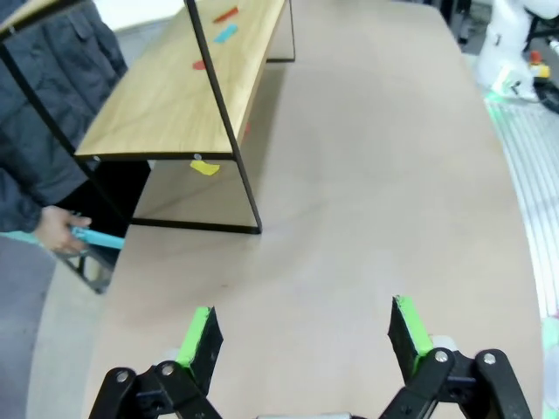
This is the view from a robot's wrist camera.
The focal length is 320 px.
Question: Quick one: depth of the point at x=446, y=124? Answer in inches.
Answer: The depth is 19.3 in.

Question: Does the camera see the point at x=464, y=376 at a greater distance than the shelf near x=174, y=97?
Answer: No

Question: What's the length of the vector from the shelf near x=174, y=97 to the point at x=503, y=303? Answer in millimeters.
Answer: Just about 485 mm.

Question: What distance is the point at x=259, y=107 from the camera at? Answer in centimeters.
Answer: Approximately 54.6 cm.

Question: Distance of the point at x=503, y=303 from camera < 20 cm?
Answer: No

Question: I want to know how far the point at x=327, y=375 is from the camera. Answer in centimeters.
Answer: Looks like 32.1 cm.

